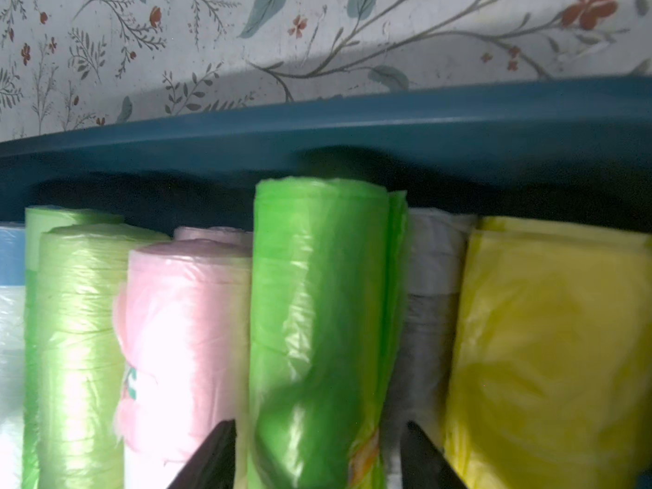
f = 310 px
What's the planar correction from the current tool axis to the storage box at (370, 124)? Measure in centimetres.
right by 1.2 centimetres and up by 8.2 centimetres

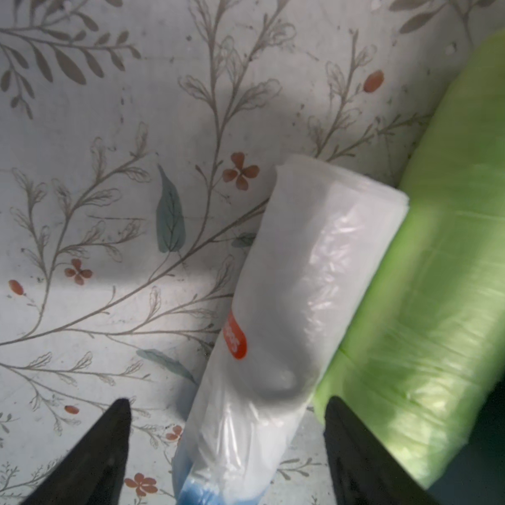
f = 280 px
What's the planar correction from the current tool axis to the green roll at (477, 262)? Measure in centimetres.
right by 6.7 centimetres and up by 5.2 centimetres

